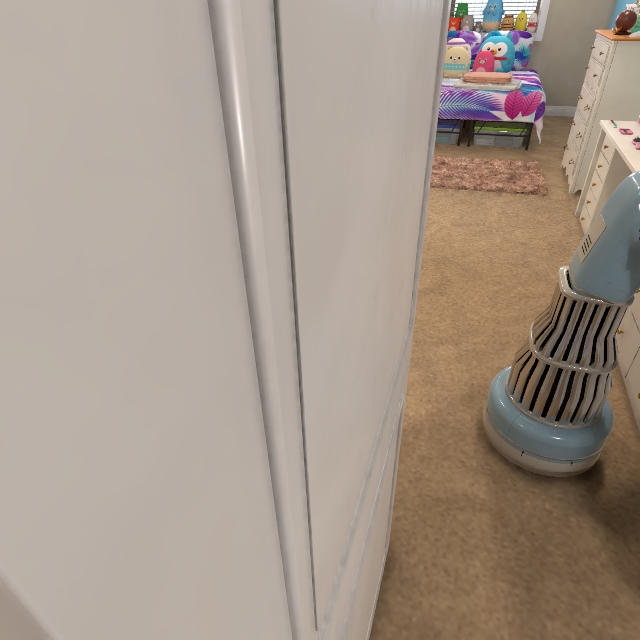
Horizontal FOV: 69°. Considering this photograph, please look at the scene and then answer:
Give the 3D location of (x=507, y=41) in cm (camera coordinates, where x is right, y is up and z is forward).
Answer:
(247.4, 367.4, 614.6)

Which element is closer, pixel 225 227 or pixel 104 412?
pixel 104 412

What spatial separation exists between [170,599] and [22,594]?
7.5cm

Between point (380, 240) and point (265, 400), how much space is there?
264 millimetres

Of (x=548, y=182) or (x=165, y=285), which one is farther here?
(x=548, y=182)

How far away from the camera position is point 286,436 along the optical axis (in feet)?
0.87

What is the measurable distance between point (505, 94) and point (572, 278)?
15.269 feet

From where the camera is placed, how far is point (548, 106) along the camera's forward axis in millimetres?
6935

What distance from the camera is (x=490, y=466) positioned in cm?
190.8

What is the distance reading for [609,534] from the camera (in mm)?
1661

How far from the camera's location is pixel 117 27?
0.10 metres

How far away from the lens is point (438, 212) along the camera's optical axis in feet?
13.38

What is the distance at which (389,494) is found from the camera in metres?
1.17

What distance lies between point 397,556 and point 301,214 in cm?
166.6

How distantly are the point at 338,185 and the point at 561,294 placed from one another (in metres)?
1.57

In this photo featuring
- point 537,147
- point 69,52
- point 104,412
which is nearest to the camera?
point 69,52

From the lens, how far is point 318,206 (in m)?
0.24

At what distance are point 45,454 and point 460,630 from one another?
168.5 cm

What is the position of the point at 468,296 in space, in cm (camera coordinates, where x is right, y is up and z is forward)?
(94.4, 14.9, 296.0)

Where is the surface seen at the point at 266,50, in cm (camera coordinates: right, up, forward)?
(-1.9, 9.6, 16.6)

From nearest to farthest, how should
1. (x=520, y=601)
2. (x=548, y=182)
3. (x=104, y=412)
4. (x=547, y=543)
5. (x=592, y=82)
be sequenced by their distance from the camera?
(x=104, y=412), (x=520, y=601), (x=547, y=543), (x=592, y=82), (x=548, y=182)

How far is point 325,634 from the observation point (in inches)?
19.31

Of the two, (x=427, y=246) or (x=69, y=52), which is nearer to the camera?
(x=69, y=52)
